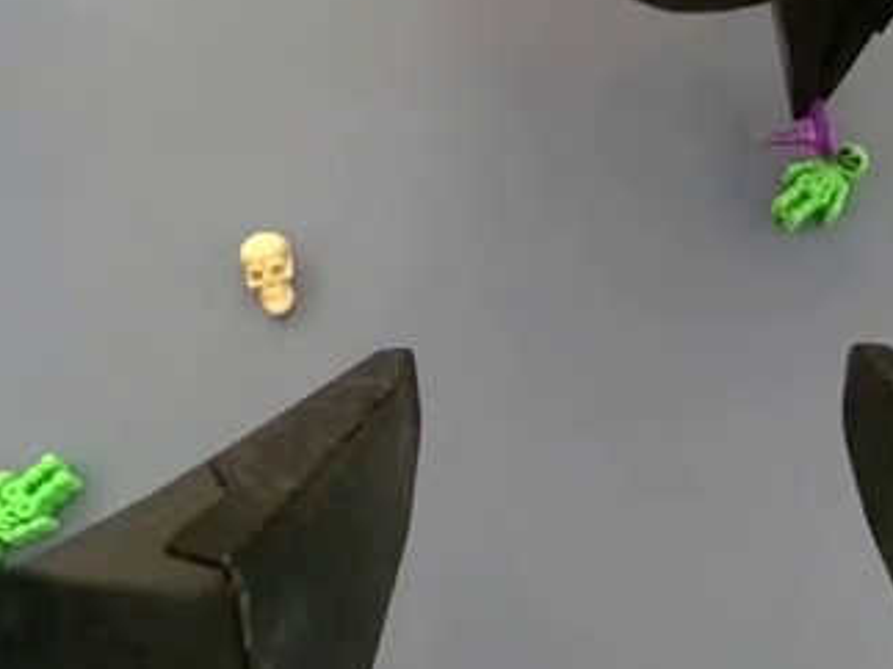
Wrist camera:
Q1. A person facing toward the camera: which side of the green skeleton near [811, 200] is the cream skull on for them, left or right?
A1. right

Q2. Which of the two gets the larger horizontal pixel coordinate, the cream skull or the green skeleton?
A2. the green skeleton

